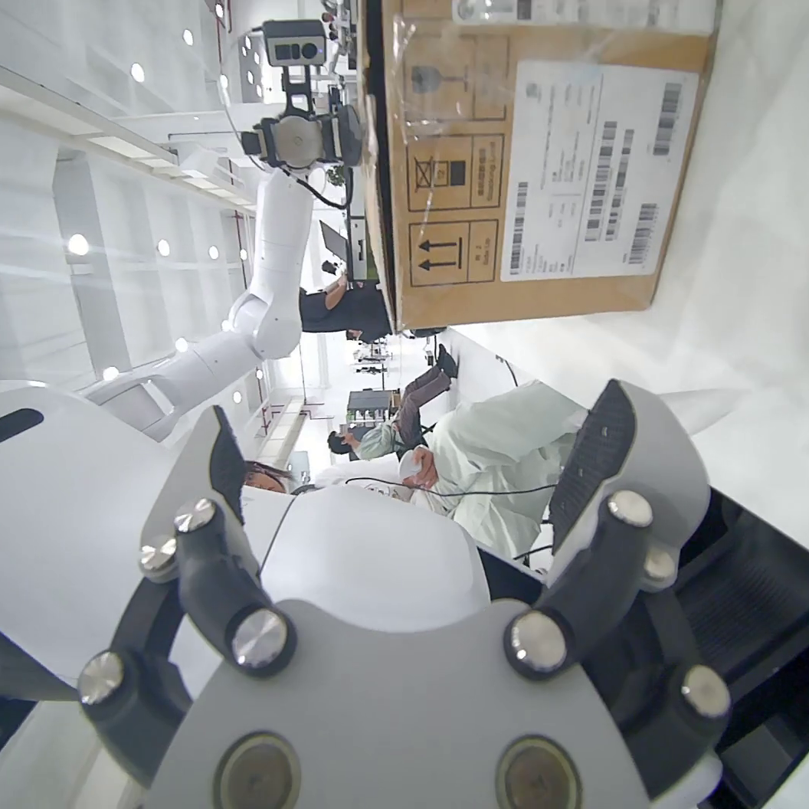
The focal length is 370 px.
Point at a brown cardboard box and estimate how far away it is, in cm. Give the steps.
Pixel: (584, 194)
Edges: (537, 25), (537, 317)
Apparent span = 317 − 25 = 292 px
Actual span ≈ 13.9 cm
Distance from the camera = focal length × actual span ÷ apparent span = 370 × 13.9 ÷ 292 = 17.6 cm
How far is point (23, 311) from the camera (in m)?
3.16
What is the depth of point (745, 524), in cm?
46.5
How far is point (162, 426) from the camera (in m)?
0.57
